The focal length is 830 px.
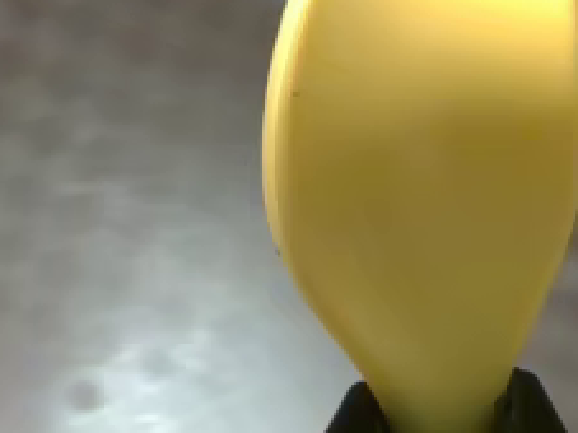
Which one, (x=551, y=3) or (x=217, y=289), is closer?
(x=551, y=3)

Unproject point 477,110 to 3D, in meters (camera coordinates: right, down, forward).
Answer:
(0.020, -0.011, 0.083)

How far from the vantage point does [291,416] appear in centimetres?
25.8

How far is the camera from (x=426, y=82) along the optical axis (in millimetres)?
83

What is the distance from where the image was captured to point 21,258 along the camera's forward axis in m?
0.27

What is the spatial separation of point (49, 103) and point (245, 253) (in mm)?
72

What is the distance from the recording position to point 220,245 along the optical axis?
0.25 metres

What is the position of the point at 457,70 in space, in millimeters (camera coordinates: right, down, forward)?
(17, -15, 83)

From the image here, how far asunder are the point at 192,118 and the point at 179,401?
8.6 cm

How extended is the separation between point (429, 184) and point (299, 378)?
0.18 metres

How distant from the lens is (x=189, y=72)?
245 millimetres

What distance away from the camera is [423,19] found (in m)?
0.08

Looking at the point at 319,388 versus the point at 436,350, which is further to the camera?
the point at 319,388

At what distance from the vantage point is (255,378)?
25.8 cm

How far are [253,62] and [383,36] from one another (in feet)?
0.53

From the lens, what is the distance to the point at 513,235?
0.09 m

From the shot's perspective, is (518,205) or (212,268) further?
(212,268)

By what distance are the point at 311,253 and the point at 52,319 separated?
19.4 cm

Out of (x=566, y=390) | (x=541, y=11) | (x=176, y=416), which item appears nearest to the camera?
(x=541, y=11)

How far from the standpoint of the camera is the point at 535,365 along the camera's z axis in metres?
0.24

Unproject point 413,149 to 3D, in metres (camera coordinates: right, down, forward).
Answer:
(0.013, -0.007, 0.084)

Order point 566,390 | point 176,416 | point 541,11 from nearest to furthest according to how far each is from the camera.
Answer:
point 541,11 → point 566,390 → point 176,416
